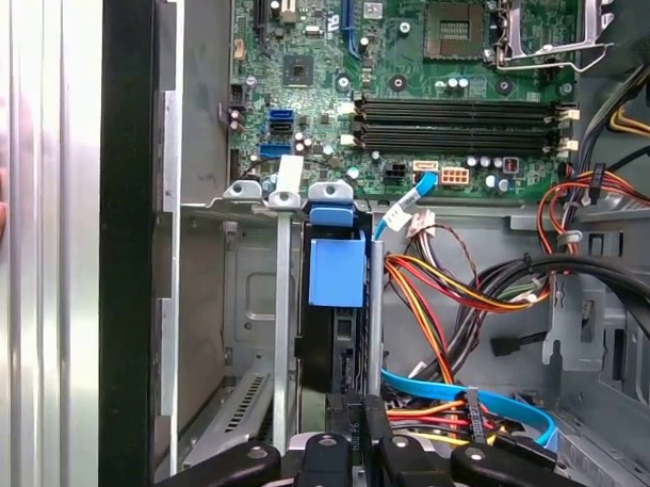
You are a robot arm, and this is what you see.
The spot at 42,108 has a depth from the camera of 13.2 inches.
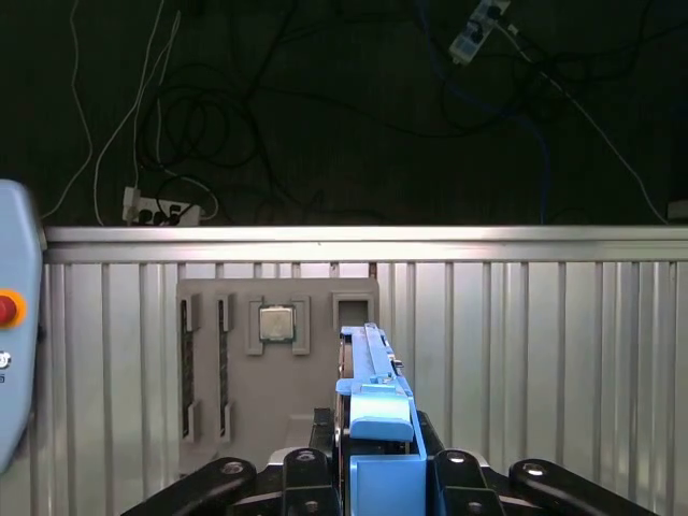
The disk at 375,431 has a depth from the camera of 4.6 inches.
